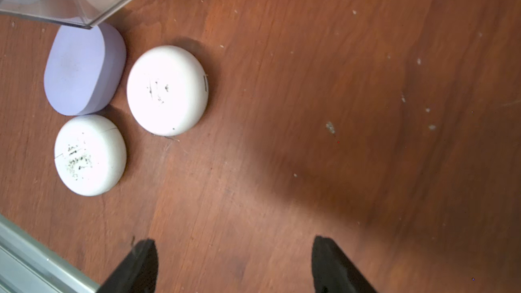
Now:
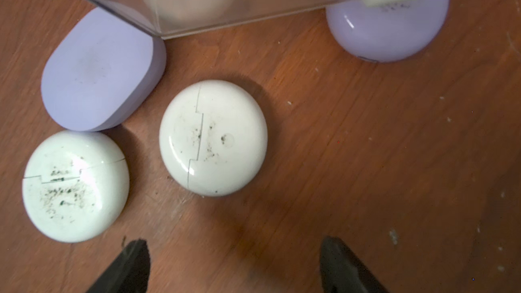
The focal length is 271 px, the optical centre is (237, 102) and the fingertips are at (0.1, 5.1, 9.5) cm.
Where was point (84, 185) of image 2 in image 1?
[89, 151]
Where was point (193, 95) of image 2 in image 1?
[139, 63]
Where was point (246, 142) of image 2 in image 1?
[184, 85]
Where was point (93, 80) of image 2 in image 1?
[72, 76]
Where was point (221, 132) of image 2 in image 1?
[164, 83]
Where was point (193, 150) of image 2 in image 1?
[150, 104]
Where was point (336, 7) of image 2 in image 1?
out of view
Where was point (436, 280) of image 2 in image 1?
[376, 153]
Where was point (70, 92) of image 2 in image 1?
[61, 89]
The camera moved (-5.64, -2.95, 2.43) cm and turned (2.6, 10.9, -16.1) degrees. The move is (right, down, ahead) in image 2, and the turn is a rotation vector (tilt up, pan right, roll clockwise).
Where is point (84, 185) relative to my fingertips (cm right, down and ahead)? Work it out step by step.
Same point in image 1: (89, 151)
Lens distortion: small
Corrected for the turn = (89, 151) rotated by (-2.6, -10.9, 16.1) degrees = (1, 114)
Shift in x = 1 − 84 = -83 px
Pixels from centre = 1 − 237 = -236 px
Depth = (focal length × move right − pixels from centre × move ahead) ÷ shift = (271 × (-5.64) − (-236) × 2.43) ÷ (-83) = (-1528.44 − (-573.48)) ÷ (-83) = -954.96 ÷ (-83) = 11.5 cm
Right of the camera ≈ -6.5 cm
Down from the camera ≈ 3.3 cm
Offset = (right, down, depth) − fingertips = (-6.5, 3.3, 11.5) − (0.1, 5.1, 9.5) = (-6.6, -1.8, 2.0) cm
Between the fingers? no
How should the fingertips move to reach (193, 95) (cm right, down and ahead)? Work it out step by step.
Same point in image 1: (139, 63)
Lens distortion: small
Corrected for the turn = (139, 63) rotated by (-2.6, -10.9, 16.1) degrees = (92, 37)
Shift in x = 92 − 193 = -101 px
Pixels from centre = 92 − 237 = -145 px
Depth = (focal length × move right − pixels from centre × move ahead) ÷ shift = (271 × (-5.64) − (-145) × 2.43) ÷ (-101) = (-1528.44 − (-352.35)) ÷ (-101) = -1176.09 ÷ (-101) = 11.6 cm
Right of the camera = (x − centre x) × depth ÷ focal length = (193 − 237) × 11.6 ÷ 271 = -1.9 cm
Down from the camera = (y − centre y) × depth ÷ focal length = (95 − 102) × 11.6 ÷ 271 = -0.3 cm
Offset = (right, down, depth) − fingertips = (-1.9, -0.3, 11.6) − (0.1, 5.1, 9.5) = (-2.0, -5.4, 2.1) cm
Between the fingers? no
